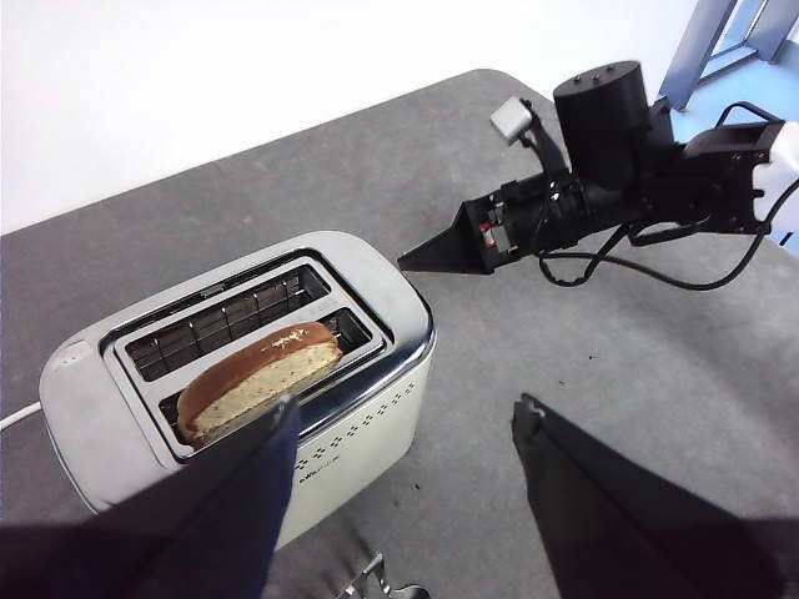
forward distance from the fingertips along the gripper's pointing direction to the toaster at (112,383) (cm): 21.0
the toaster at (112,383) left/right of gripper: left
lateral move to align with the bread at (240,387) (cm): 9.4 to the left
axial distance tip to the bread at (240,387) (cm): 17.3
